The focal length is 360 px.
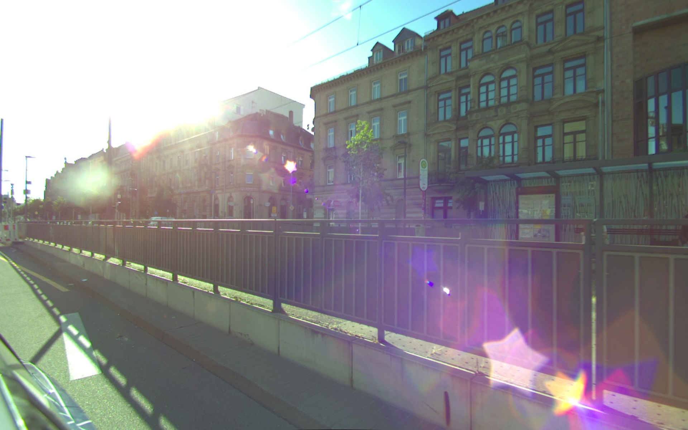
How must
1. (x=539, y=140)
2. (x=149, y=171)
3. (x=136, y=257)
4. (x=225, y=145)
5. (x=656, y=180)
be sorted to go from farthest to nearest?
(x=149, y=171) > (x=225, y=145) > (x=539, y=140) > (x=656, y=180) > (x=136, y=257)

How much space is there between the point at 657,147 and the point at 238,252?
963 inches

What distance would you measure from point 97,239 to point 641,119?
30.6 meters

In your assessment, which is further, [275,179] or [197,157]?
[197,157]

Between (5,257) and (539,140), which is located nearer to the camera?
(5,257)

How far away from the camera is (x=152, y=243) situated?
648 centimetres

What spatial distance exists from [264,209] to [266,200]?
1325 millimetres

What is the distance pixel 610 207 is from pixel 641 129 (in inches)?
695

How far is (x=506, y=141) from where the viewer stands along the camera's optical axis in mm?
24804

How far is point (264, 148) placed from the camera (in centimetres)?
5094

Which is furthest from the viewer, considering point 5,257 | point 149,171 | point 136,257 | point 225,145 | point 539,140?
point 149,171

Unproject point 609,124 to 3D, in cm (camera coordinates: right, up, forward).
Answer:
(1634, 524, 2159)

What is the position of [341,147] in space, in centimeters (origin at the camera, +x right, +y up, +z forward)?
(27, 656, 3657)

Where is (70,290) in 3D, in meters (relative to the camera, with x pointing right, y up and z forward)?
(-5.83, -1.61, 7.76)

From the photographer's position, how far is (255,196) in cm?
4965

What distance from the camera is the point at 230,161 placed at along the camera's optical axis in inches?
2040

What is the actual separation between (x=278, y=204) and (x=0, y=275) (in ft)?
143

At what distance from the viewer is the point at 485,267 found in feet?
35.8

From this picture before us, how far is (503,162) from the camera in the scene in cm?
2484

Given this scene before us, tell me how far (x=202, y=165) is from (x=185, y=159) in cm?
772

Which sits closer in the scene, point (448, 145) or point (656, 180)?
point (656, 180)

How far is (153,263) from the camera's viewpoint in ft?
21.0

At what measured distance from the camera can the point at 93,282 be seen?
8011 mm
